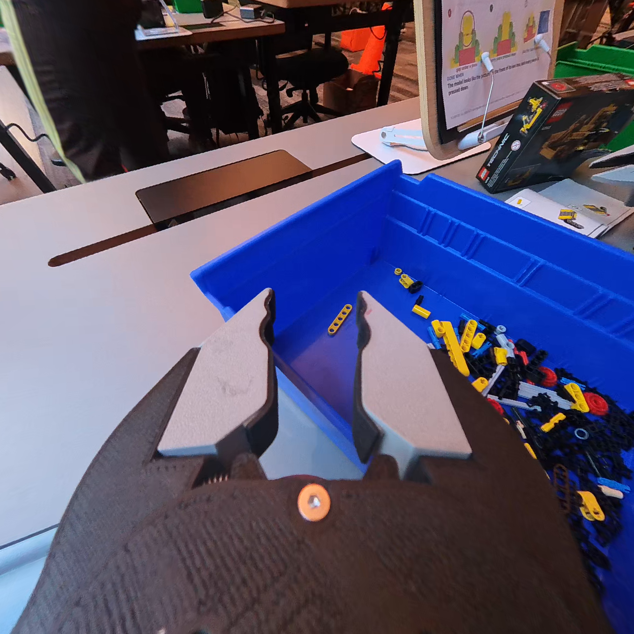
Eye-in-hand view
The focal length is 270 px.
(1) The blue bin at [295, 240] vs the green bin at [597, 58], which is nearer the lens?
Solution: blue bin
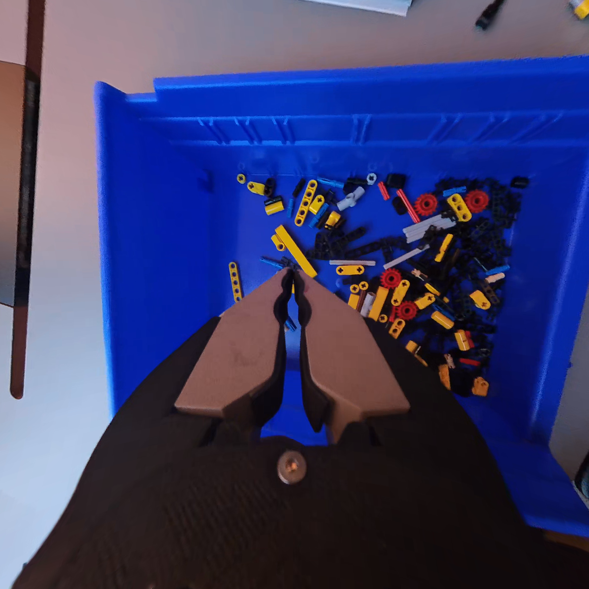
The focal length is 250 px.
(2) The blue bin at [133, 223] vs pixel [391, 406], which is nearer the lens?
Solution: pixel [391, 406]
